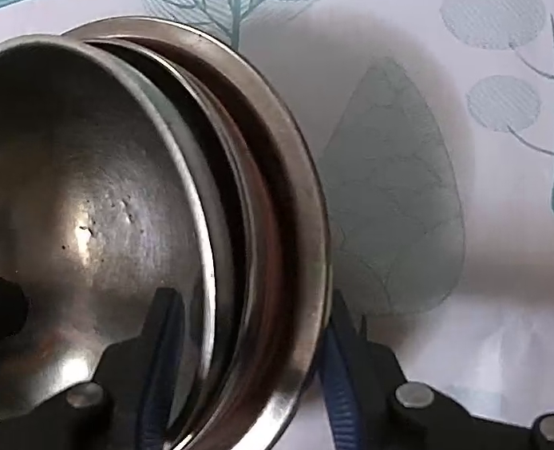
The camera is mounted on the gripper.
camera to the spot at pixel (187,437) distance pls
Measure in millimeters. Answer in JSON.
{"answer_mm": 109}

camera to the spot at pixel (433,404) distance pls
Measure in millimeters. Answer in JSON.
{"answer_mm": 80}

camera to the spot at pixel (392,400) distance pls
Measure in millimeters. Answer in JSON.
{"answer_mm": 81}

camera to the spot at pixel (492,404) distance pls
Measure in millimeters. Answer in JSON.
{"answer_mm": 143}

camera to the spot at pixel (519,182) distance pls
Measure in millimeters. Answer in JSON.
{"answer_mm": 143}

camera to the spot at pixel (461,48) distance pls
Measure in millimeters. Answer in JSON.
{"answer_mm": 150}

